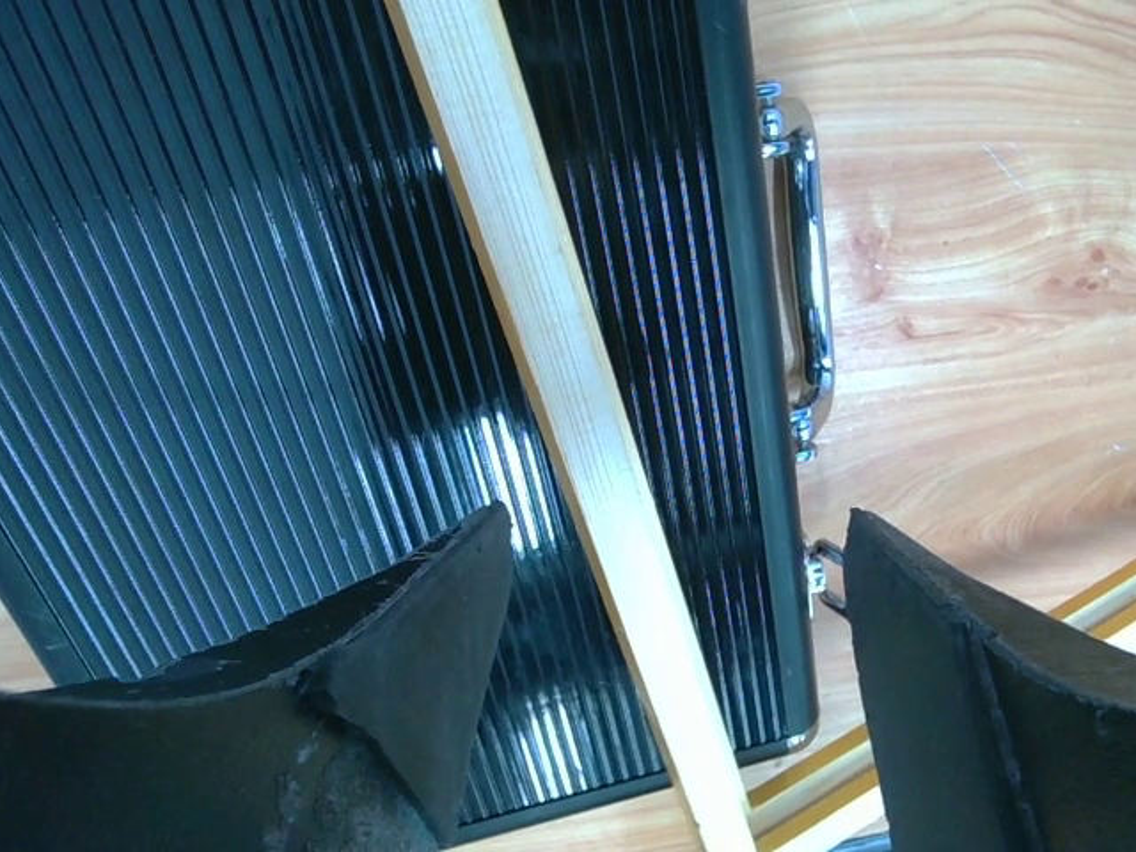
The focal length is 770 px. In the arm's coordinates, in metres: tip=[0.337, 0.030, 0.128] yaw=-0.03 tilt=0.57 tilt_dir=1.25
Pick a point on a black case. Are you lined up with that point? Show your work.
Black case: at (220, 412)
Spot straight below the gripper: (646, 454)
Gap right in the image ≈ -0.097 m
Gap up in the image ≈ 0.010 m
Image right, in the arm's axes = (cos(yaw), sin(yaw)) = (cos(-0.03), sin(-0.03)) = (1.000, -0.030)
Image up, in the arm's axes = (-sin(yaw), cos(yaw)) = (0.030, 1.000)
Move = gap right × image right + gap up × image up = -0.097 × (1.000, -0.030) + 0.010 × (0.030, 1.000) = (-0.097, 0.013) m
New position = tip + move = (0.337, 0.030) + (-0.097, 0.013) = (0.240, 0.043) m
Distance to move = √((-0.097)² + 0.013²) = 0.098 m
Lined up (within 0.02 m)? 0.098 ≥ 0.02, so no
